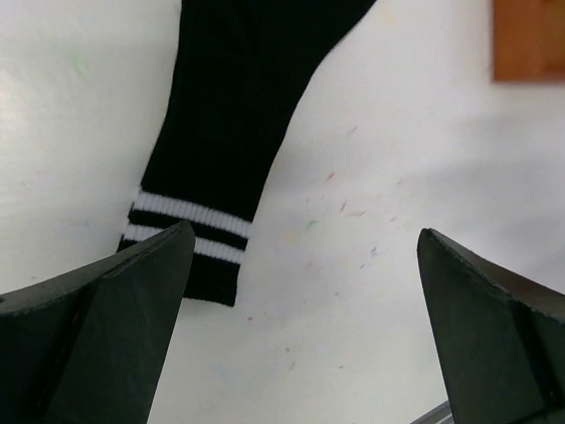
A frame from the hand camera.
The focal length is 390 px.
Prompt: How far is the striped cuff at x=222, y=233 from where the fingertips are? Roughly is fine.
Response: 12 cm.

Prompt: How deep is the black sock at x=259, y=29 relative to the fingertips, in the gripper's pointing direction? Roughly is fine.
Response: 15 cm.

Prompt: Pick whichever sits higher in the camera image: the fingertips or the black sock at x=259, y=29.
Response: The black sock at x=259, y=29.

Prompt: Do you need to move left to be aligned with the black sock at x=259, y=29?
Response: Yes.

